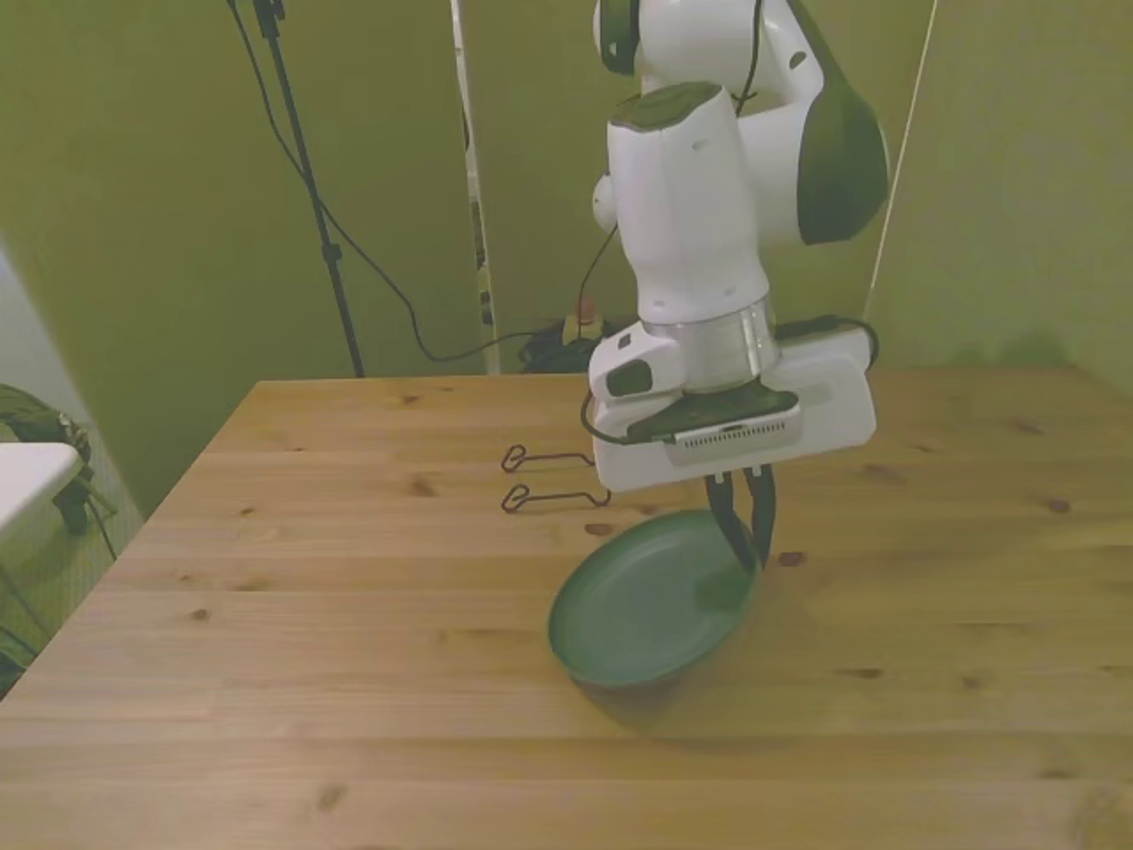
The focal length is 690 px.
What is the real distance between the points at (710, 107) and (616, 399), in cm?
18.4
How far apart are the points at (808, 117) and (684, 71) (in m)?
0.21
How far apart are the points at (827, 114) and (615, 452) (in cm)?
26.0
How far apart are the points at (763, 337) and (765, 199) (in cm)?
9.7
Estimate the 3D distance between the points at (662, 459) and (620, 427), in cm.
3.9
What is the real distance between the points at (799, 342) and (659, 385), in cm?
10.1
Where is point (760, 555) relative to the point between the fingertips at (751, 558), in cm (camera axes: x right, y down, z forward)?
0.3, -0.6, -1.6
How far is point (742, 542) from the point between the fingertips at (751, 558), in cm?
2.8
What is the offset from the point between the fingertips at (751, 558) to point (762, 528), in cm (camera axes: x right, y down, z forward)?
0.1, -2.8, -2.6
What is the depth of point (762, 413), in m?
0.47
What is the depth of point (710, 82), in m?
0.40
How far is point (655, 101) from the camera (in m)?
0.39
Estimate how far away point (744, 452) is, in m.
0.48
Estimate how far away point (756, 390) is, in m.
0.46
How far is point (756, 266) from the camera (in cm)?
42.7
